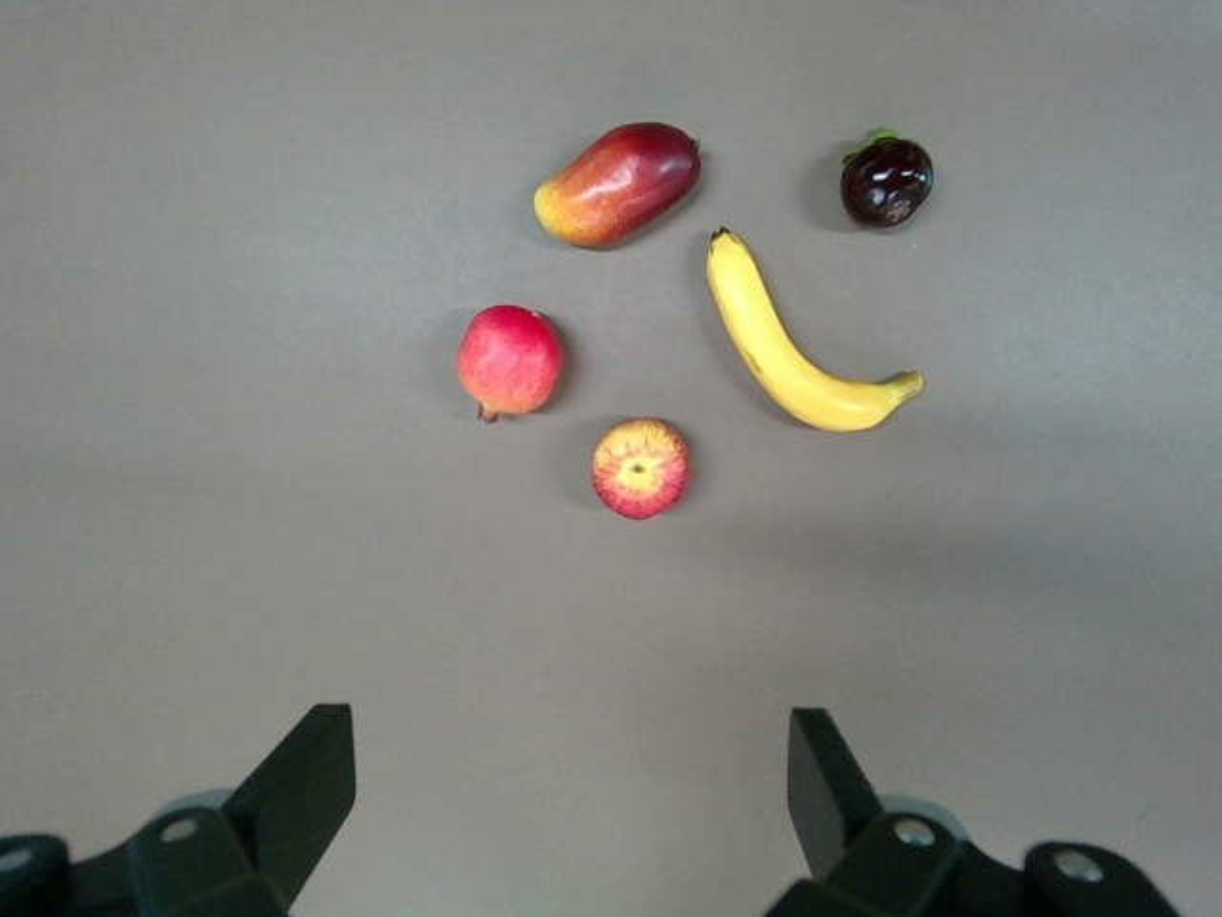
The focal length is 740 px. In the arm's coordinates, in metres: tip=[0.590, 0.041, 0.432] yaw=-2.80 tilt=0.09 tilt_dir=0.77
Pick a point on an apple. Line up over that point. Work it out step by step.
Apple: pixel (638, 469)
Going straight down, the gripper lands at: (646, 487)
Offset right in the image ≈ -0.005 m
Offset up in the image ≈ 0.013 m
Image right, in the arm's axes = (cos(yaw), sin(yaw)) = (cos(-2.80), sin(-2.80)) = (-0.942, -0.335)
Image up, in the arm's axes = (-sin(yaw), cos(yaw)) = (0.335, -0.942)
Move = offset right · image right + offset up · image up = -0.005 · (-0.942, -0.335) + 0.013 · (0.335, -0.942) = (0.009, -0.011) m
Target = tip + move = (0.590, 0.041) + (0.009, -0.011) = (0.599, 0.030) m
Distance to move = √(0.009² + (-0.011)²) = 0.014 m
Lined up before moving (within 0.02 m)? 0.014 < 0.02, so yes
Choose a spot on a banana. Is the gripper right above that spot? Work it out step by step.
Banana: pixel (793, 354)
Going straight down, the gripper lands at: (646, 487)
Offset right in the image ≈ 0.108 m
Offset up in the image ≈ 0.092 m
Image right, in the arm's axes = (cos(yaw), sin(yaw)) = (cos(-2.80), sin(-2.80)) = (-0.942, -0.335)
Image up, in the arm's axes = (-sin(yaw), cos(yaw)) = (0.335, -0.942)
Move = offset right · image right + offset up · image up = 0.108 · (-0.942, -0.335) + 0.092 · (0.335, -0.942) = (-0.071, -0.123) m
Target = tip + move = (0.590, 0.041) + (-0.071, -0.123) = (0.519, -0.082) m
Distance to move = √((-0.071)² + (-0.123)²) = 0.142 m
Lined up (within 0.02 m)? 0.142 ≥ 0.02, so no
